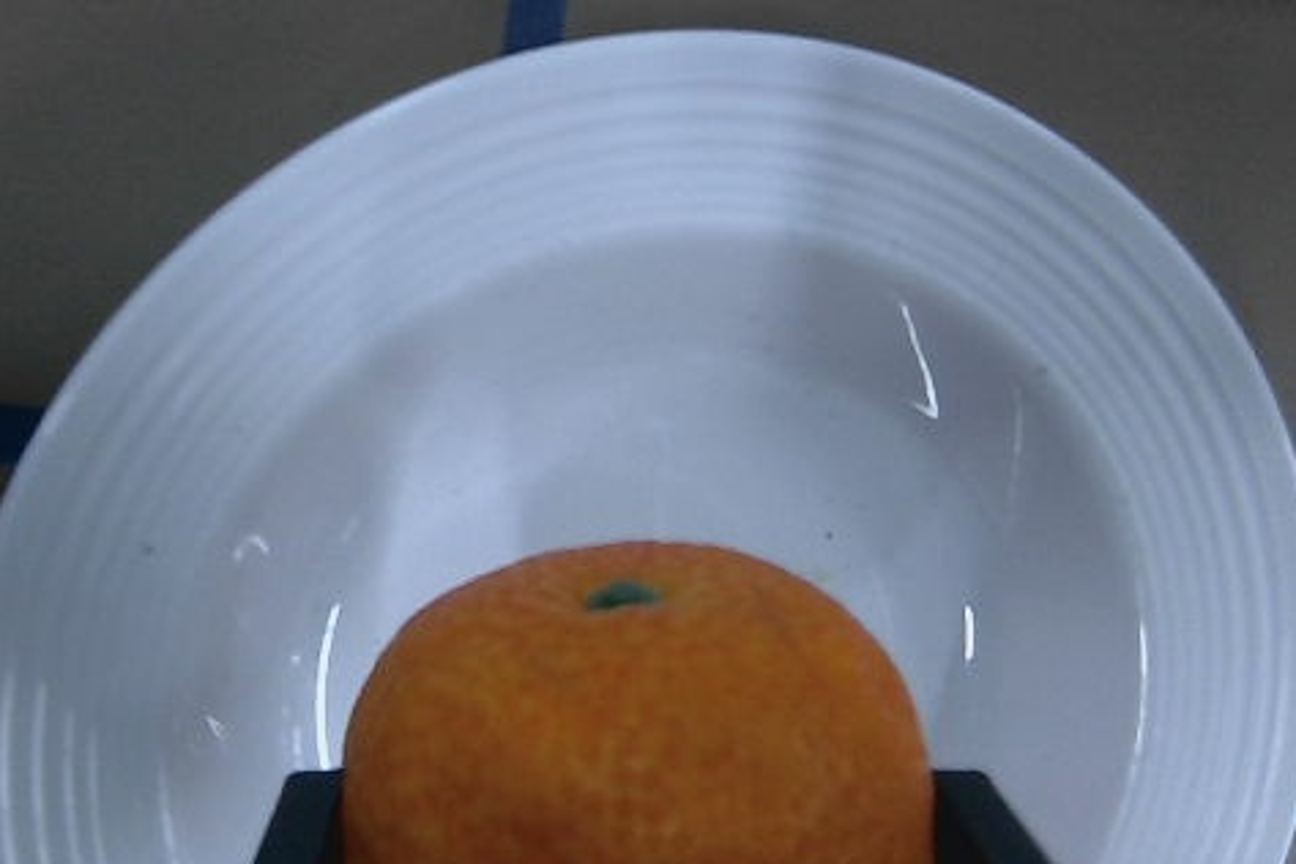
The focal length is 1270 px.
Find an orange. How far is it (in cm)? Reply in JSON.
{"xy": [641, 794], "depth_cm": 13.0}
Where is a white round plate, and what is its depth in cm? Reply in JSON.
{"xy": [775, 296], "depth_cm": 20.6}
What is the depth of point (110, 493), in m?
0.182
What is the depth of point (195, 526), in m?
0.188
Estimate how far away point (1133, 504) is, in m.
0.213
